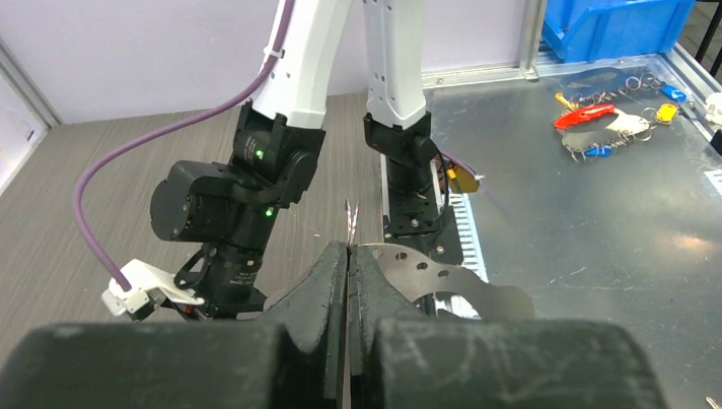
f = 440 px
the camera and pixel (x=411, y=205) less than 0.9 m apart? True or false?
true

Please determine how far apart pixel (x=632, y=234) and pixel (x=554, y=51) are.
about 0.463 m

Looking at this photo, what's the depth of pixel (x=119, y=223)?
about 0.707 m

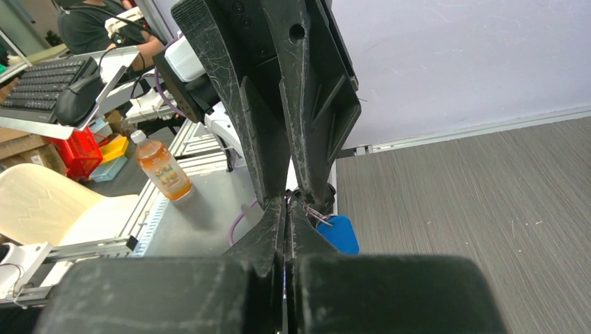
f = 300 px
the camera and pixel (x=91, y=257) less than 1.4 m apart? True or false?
true

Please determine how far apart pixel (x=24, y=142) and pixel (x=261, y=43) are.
about 2.908 m

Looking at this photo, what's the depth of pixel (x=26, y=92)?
about 0.615 m

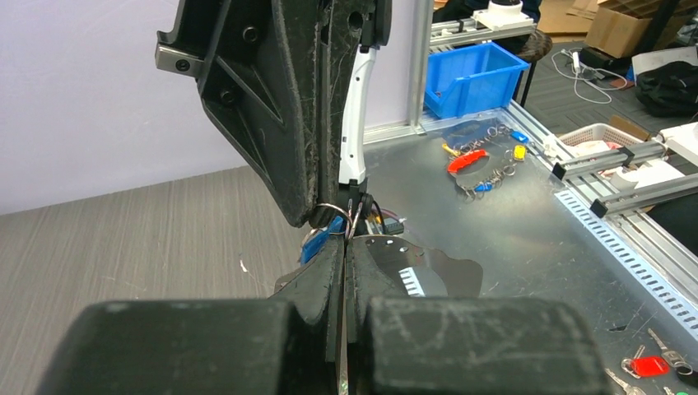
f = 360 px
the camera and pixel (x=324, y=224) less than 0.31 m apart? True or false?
true

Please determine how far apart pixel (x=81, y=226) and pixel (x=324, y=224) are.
about 0.792 m

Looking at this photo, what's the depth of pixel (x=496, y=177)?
about 0.744 m

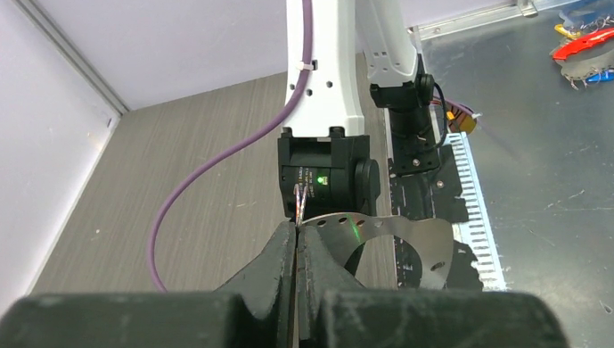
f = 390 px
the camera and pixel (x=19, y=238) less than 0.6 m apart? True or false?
false

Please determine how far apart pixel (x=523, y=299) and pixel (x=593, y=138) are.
about 0.648 m

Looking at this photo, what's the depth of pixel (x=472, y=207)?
about 0.543 m

